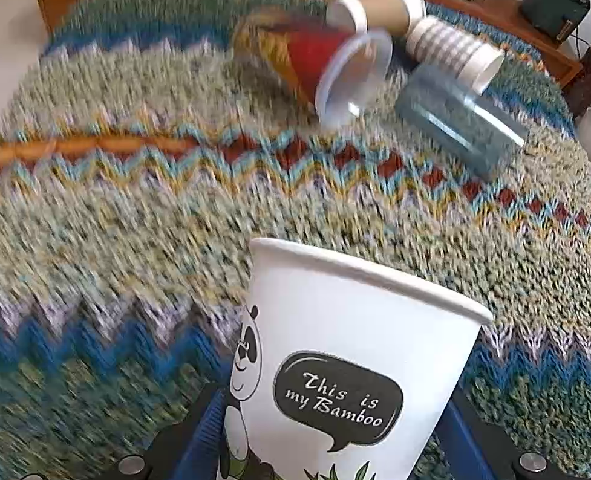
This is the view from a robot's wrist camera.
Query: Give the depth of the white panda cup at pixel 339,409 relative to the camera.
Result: About 3.0 inches.
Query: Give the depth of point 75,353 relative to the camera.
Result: About 8.0 inches.
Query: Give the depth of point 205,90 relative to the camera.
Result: About 11.7 inches.
